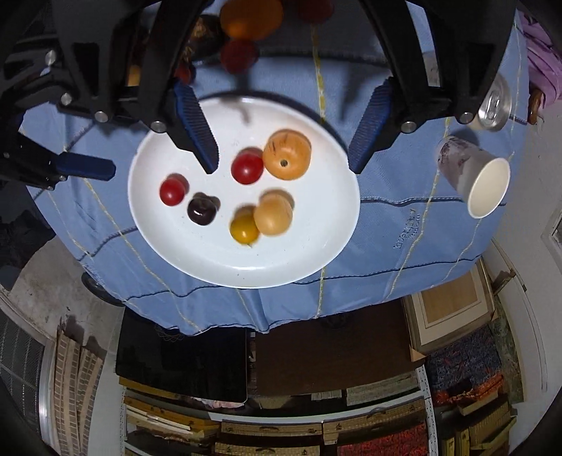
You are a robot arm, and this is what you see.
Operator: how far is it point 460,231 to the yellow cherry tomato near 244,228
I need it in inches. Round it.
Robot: Approximately 14 inches.
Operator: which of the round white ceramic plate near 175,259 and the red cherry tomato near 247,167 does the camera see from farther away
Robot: The round white ceramic plate.
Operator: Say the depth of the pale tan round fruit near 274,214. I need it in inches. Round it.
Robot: Approximately 8 inches.
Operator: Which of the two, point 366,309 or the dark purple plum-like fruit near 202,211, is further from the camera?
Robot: Point 366,309.
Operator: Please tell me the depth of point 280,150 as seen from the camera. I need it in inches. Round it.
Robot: Approximately 7 inches.
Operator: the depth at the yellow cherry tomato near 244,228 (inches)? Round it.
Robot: Approximately 9 inches.
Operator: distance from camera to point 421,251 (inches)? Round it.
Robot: Approximately 13 inches.
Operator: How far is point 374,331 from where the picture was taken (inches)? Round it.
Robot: Approximately 38 inches.
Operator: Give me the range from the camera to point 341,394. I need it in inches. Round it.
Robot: Approximately 33 inches.
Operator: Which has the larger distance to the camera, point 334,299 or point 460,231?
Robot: Point 334,299.
